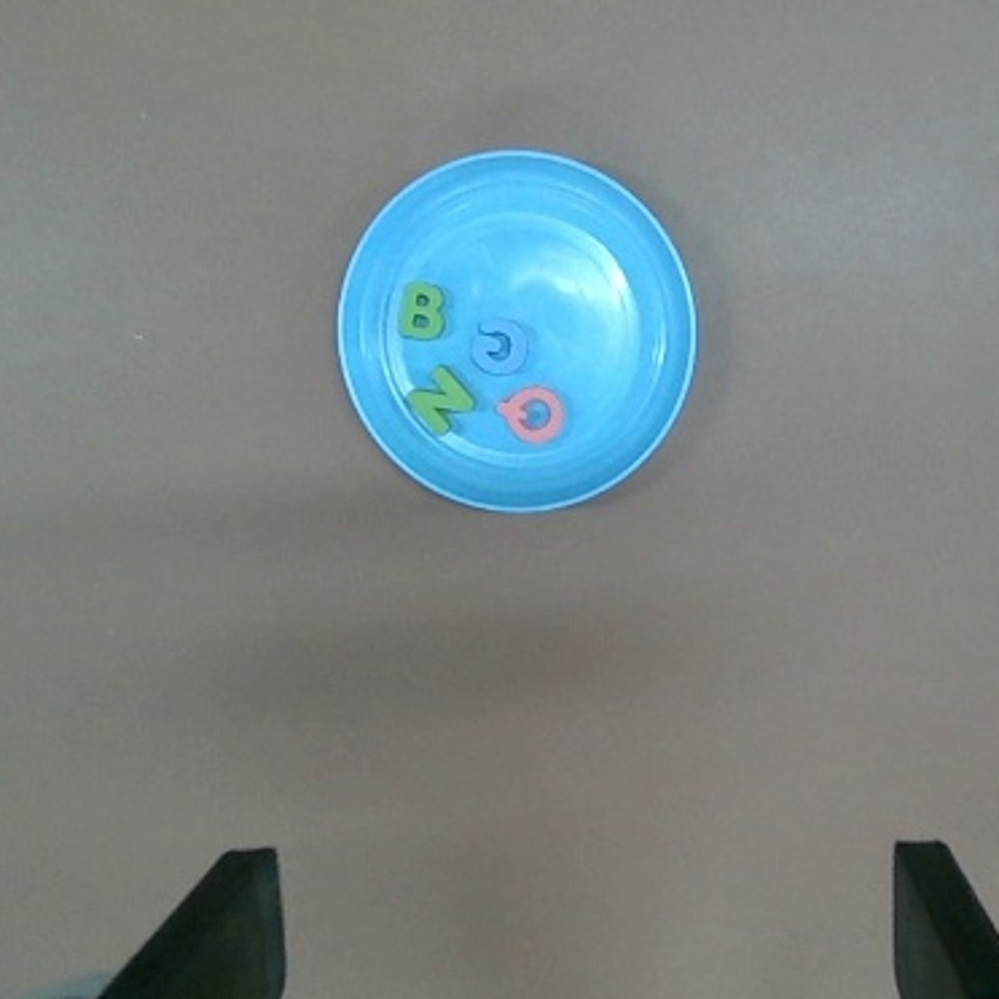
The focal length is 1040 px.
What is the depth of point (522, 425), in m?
0.598
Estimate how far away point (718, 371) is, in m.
0.598
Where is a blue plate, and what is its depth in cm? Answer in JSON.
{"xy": [516, 299], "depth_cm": 59.2}
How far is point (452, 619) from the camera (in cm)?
62.2
